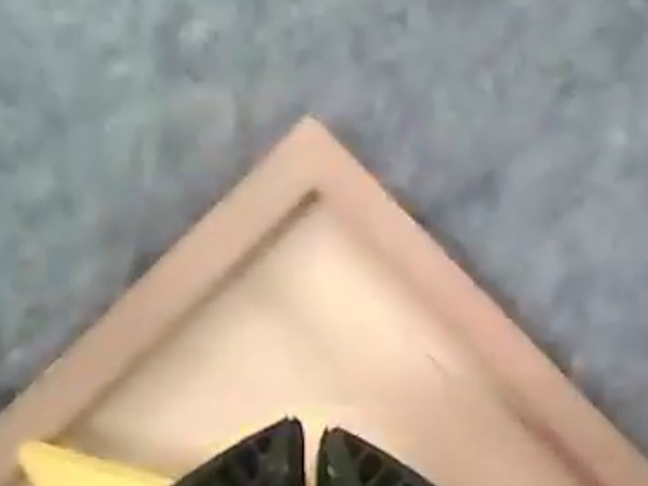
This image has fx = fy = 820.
Guess how far pixel column 6, row 279 is from the lens. [cm]
Answer: about 16.8 centimetres
the depth at pixel column 26, row 106 in cm?
Answer: about 17.1 centimetres
the depth at pixel column 546, row 157 in cm?
Answer: about 17.2 centimetres
What distance separates pixel column 401, row 426 from the camera in cm?
Answer: about 16.4 centimetres
Can you estimate how far pixel column 255, row 445 is from pixel column 6, row 279 in cm?
Answer: about 7.4 centimetres
Does pixel column 130, row 348 appear closer to the camera than pixel column 255, row 445 in this picture? (Y/N)
Answer: N
